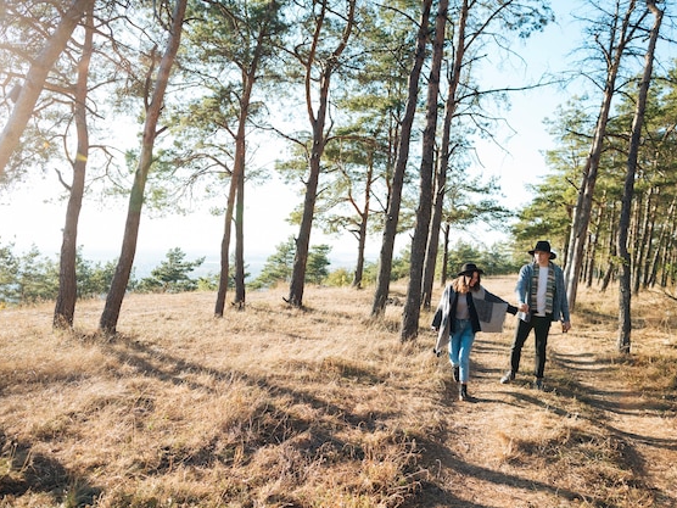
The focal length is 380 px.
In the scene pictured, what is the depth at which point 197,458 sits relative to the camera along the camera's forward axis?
3377 mm

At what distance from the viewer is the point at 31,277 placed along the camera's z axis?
122 ft

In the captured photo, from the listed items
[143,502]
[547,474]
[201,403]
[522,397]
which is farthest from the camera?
[522,397]

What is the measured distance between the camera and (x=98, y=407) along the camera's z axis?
4.17m

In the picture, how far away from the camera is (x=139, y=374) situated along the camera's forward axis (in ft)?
17.5

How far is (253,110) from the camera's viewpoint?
1174cm

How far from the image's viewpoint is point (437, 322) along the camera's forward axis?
582 centimetres

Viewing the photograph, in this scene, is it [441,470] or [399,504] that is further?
[441,470]

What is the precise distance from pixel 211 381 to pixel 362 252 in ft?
47.3

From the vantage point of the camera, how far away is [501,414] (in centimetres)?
472

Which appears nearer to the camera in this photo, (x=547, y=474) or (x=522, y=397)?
(x=547, y=474)

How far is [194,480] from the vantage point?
303cm

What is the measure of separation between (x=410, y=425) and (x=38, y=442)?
12.0ft

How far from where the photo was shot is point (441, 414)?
15.3ft

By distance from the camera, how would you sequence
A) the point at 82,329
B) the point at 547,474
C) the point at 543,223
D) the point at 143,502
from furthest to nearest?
the point at 543,223 > the point at 82,329 > the point at 547,474 > the point at 143,502

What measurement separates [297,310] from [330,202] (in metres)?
7.56

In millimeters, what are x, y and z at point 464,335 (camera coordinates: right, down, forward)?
(1851, 1199, 5531)

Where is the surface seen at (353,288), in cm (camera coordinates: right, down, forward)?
(76, 170, 1880)

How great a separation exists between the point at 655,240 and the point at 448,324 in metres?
41.4

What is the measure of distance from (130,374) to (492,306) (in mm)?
5427

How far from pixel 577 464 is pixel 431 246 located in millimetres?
8616

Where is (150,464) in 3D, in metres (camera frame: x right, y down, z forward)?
(-1.62, 1.81, 3.23)

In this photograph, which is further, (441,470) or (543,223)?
(543,223)
